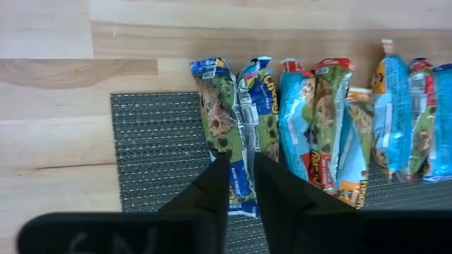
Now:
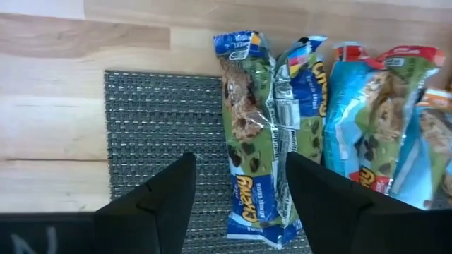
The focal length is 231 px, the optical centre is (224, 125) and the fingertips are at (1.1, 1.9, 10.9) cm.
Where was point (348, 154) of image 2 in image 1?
[298, 140]
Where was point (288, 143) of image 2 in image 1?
[252, 136]
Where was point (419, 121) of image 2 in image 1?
[349, 112]
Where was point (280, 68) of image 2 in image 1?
[240, 82]
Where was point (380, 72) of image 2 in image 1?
[310, 78]
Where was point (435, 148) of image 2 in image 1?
[361, 130]
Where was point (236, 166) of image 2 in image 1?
[215, 156]
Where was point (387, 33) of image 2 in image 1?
[318, 49]
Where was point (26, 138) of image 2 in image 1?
[52, 151]
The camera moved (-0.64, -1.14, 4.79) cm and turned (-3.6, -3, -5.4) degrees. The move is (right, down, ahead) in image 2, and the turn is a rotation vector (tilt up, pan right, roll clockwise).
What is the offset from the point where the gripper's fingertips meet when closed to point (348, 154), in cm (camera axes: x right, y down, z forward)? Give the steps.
Same point in image 1: (298, 140)
Lens distortion: small
Corrected for the turn = (298, 140) rotated by (3.6, 3, 5.4) degrees = (310, 133)
Disparity in x = 310 - 348 = -38 px
Pixels from centre = 310 - 224 = 86 px
Depth = (focal length * move right - pixels from centre * move ahead) / disparity = (231 * (-0.64) - 86 * 4.79) / (-38) = (-147.84 - 411.94) / (-38) = -559.78 / (-38) = 14.7 cm
Right of the camera = (x - centre x) * depth / focal length = (348 - 224) * 14.7 / 231 = 7.9 cm
Down from the camera = (y - centre y) * depth / focal length = (154 - 125) * 14.7 / 231 = 1.8 cm
From the fingertips = (right, down, depth) - fingertips = (7.9, 1.8, 14.7) - (1.1, 1.9, 10.9) = (6.8, -0.1, 3.8) cm
Between the fingers? no
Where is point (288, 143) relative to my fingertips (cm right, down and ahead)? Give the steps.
Same point in image 1: (252, 136)
Lens distortion: small
Corrected for the turn = (252, 136) rotated by (3.6, 3, 5.4) degrees = (264, 125)
Disparity in x = 264 - 288 = -24 px
Pixels from centre = 264 - 224 = 40 px
Depth = (focal length * move right - pixels from centre * move ahead) / disparity = (231 * (-0.64) - 40 * 4.79) / (-24) = (-147.84 - 191.6) / (-24) = -339.44 / (-24) = 14.1 cm
Right of the camera = (x - centre x) * depth / focal length = (288 - 224) * 14.1 / 231 = 3.9 cm
Down from the camera = (y - centre y) * depth / focal length = (143 - 125) * 14.1 / 231 = 1.1 cm
From the fingertips = (right, down, depth) - fingertips = (3.9, 1.1, 14.1) - (1.1, 1.9, 10.9) = (2.8, -0.8, 3.2) cm
Between the fingers? no
